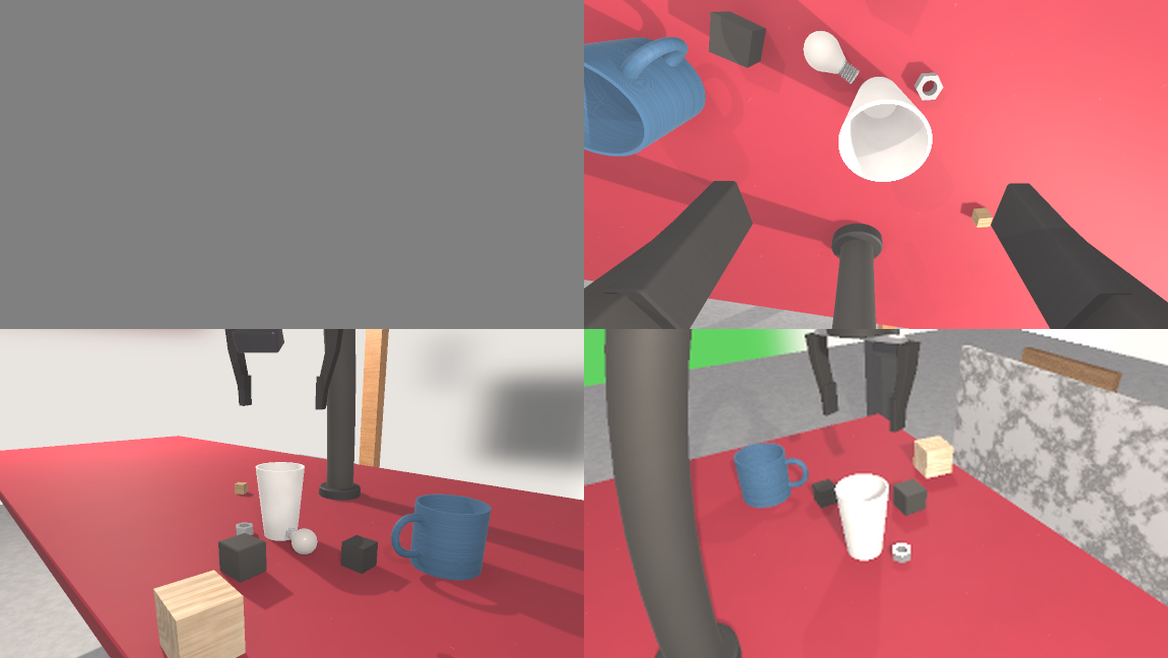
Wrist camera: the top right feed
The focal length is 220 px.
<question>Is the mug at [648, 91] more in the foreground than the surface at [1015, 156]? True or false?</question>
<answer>true</answer>
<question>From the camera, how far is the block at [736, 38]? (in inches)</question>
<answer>Depth: 7.6 in.</answer>
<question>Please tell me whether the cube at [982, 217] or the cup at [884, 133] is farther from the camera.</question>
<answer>The cube is farther.</answer>
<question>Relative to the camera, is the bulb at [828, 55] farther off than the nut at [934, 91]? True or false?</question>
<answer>false</answer>
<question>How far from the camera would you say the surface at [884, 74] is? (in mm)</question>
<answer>Maybe 245 mm.</answer>
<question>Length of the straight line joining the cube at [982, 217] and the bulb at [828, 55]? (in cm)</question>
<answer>Best guess: 32.0 cm.</answer>
